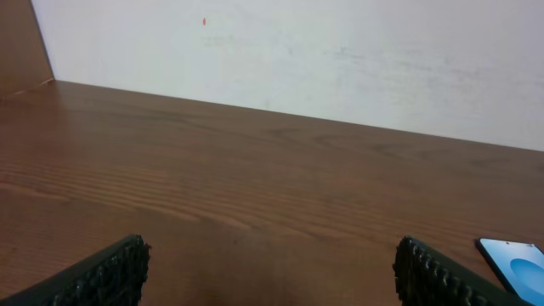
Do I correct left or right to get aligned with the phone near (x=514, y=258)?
I'm going with right.
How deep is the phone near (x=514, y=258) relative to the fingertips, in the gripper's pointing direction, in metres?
0.161 m forward.
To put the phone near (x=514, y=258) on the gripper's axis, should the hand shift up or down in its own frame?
Go down.
